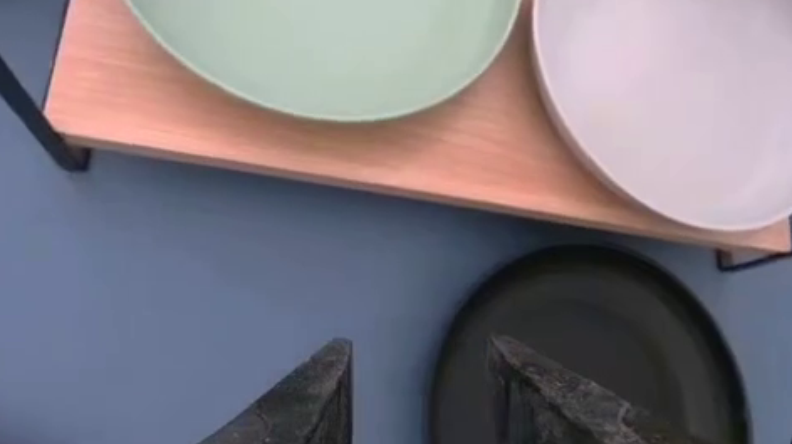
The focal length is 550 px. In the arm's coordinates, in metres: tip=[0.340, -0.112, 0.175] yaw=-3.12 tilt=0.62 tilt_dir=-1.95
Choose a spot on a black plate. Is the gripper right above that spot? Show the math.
Black plate: pixel (581, 300)
Spot straight below the gripper: (303, 382)
Gap right in the picture ≈ 0.163 m
Gap up in the picture ≈ 0.048 m
Picture right, in the arm's axes = (cos(yaw), sin(yaw)) = (cos(-3.12), sin(-3.12)) = (-1.000, -0.022)
Picture up, in the arm's axes = (-sin(yaw), cos(yaw)) = (0.022, -1.000)
Move = gap right × picture right + gap up × picture up = 0.163 × (-1.000, -0.022) + 0.048 × (0.022, -1.000) = (-0.162, -0.052) m
Target = tip + move = (0.340, -0.112) + (-0.162, -0.052) = (0.178, -0.164) m
Distance to move = √((-0.162)² + (-0.052)²) = 0.170 m
Lined up (within 0.02 m)? 0.170 ≥ 0.02, so no
